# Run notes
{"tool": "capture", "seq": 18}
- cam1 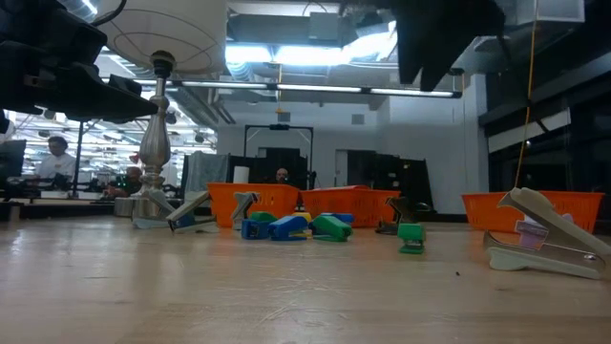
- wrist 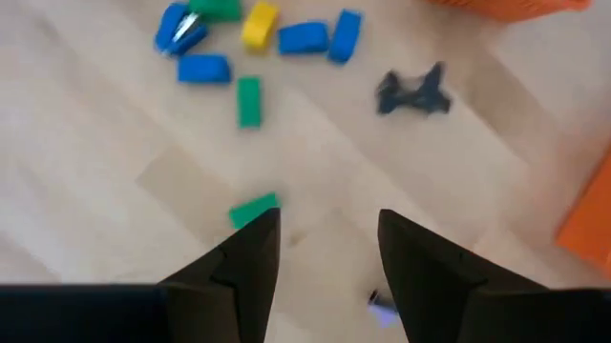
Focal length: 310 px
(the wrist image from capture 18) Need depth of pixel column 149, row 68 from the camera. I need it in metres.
about 0.239 m

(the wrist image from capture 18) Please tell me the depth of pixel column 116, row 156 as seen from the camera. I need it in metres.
about 0.239 m

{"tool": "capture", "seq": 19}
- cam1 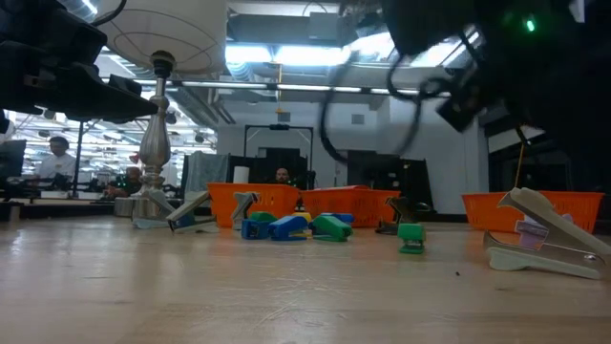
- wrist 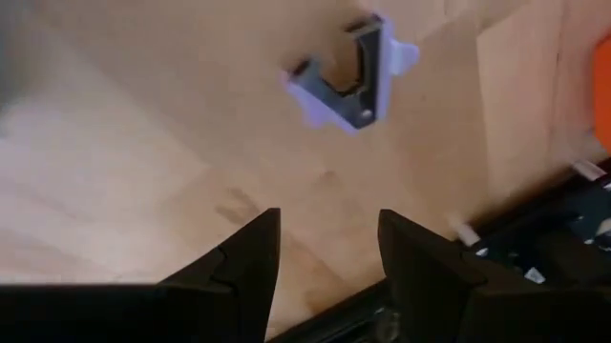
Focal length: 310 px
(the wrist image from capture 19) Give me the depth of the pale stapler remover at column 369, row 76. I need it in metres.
about 0.127 m

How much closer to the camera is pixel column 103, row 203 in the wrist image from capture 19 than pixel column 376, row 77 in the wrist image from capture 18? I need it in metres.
0.105 m

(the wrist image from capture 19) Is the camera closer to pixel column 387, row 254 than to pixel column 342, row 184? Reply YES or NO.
YES

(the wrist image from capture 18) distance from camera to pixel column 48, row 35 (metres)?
about 0.233 m

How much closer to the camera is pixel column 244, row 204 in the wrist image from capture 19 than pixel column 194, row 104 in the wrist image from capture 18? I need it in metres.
0.067 m

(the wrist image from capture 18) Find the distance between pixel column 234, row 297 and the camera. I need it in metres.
about 0.056 m

